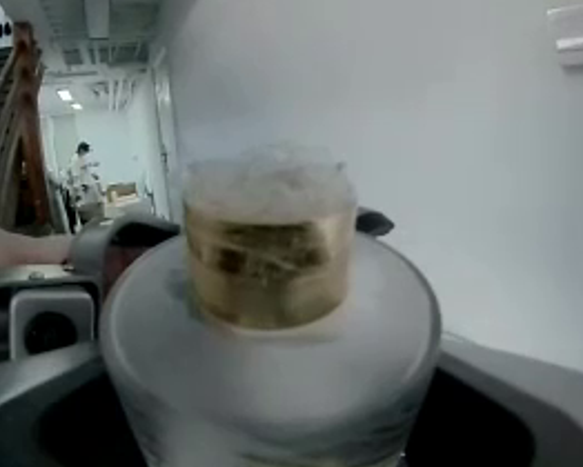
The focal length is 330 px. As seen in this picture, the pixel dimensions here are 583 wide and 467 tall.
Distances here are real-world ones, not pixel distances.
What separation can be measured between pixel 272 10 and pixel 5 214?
1827mm

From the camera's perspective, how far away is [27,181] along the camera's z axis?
93.58 inches

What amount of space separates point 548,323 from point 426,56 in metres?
0.560

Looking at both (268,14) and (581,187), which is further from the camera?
(268,14)

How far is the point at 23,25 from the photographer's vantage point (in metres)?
2.067

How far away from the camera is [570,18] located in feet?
1.070

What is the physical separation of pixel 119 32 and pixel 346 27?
3396 mm

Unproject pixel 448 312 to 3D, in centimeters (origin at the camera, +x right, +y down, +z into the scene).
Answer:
(34.9, 18.4, 72.9)

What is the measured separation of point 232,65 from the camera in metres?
1.473

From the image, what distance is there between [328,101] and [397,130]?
280 millimetres

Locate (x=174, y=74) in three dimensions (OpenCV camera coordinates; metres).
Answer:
(-1.032, -1.374, 2.621)

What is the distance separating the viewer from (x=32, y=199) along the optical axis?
239.9 cm

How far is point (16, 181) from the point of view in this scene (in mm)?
2091

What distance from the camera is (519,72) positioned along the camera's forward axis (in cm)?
45.7

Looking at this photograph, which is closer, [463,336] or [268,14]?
[463,336]

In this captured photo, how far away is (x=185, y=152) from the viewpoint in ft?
8.701

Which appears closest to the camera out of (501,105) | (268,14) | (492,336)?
(501,105)

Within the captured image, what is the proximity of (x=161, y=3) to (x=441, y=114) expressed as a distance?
3363mm

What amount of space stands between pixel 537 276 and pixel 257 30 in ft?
4.116

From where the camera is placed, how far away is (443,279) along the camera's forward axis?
2.370 feet

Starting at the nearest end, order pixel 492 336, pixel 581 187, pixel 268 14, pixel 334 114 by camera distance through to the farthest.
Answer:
1. pixel 581 187
2. pixel 492 336
3. pixel 334 114
4. pixel 268 14

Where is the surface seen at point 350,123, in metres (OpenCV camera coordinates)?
(0.162, -0.293, 0.866)

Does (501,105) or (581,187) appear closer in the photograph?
(581,187)
